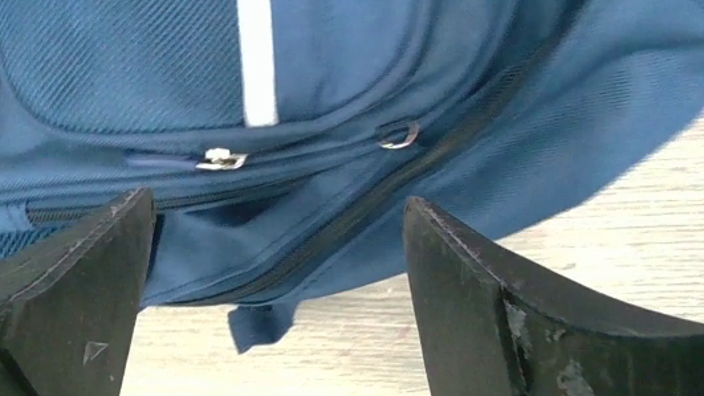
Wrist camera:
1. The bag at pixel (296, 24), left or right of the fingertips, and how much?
Right: 0.007 m.
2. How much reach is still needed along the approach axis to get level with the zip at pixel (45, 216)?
Roughly 0.039 m.
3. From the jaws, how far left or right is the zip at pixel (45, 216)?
Left: 0.091 m.
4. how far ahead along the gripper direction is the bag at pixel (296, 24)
Roughly 0.068 m.
